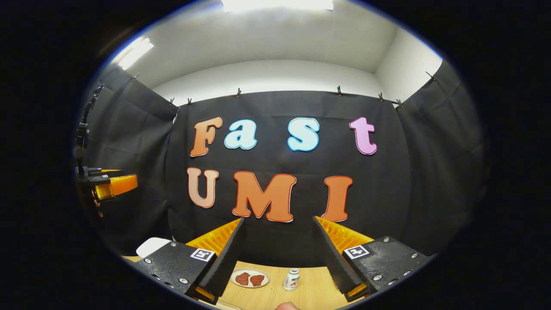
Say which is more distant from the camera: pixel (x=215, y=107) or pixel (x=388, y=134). Pixel (x=215, y=107)
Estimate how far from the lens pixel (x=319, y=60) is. 135.5 cm
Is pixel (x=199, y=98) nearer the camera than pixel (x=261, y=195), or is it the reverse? Pixel (x=261, y=195)
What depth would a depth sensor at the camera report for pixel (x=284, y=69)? 127.9 cm
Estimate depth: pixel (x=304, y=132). 79.0 cm
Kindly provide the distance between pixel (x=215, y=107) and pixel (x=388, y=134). 133.6 cm
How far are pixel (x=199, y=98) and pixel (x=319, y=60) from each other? 161.0 cm
